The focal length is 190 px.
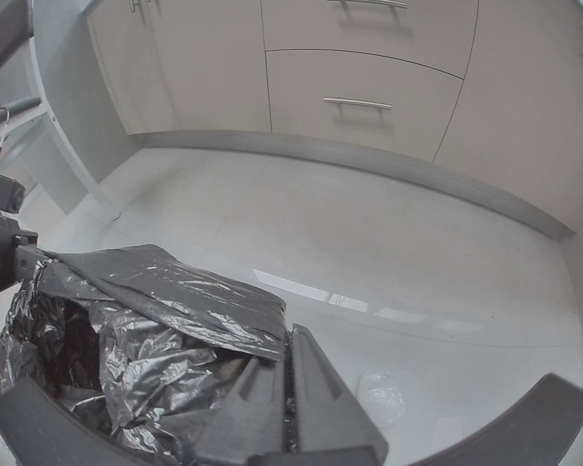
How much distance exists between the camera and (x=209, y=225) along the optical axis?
0.441m

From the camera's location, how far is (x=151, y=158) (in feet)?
2.291

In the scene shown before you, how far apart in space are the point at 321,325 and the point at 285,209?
283mm

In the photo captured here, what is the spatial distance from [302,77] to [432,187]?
0.500 m

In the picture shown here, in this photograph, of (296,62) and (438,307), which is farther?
(296,62)

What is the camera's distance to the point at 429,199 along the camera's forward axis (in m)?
0.488

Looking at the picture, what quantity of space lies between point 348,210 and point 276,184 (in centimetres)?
21.4

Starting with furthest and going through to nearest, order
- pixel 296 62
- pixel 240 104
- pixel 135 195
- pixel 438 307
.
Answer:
pixel 135 195 > pixel 240 104 > pixel 296 62 > pixel 438 307

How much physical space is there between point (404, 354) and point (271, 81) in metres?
0.642

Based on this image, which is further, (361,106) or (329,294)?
(361,106)

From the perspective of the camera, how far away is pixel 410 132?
0.380 m

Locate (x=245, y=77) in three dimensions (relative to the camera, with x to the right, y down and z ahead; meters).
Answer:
(-0.118, -0.406, 0.397)

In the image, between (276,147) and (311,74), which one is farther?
(276,147)

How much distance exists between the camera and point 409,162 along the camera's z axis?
469 millimetres

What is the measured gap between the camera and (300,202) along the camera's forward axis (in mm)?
483

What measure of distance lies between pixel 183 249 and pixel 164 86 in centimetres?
56.4

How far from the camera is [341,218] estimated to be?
0.444 metres

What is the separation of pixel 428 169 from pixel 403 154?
0.364ft

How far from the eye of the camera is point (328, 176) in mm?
552

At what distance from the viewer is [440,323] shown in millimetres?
280

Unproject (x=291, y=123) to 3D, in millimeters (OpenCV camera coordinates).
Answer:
(2, -299, 472)

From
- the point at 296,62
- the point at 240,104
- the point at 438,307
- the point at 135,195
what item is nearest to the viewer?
the point at 438,307

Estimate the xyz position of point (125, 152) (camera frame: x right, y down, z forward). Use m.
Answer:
(-0.827, -0.402, 0.696)
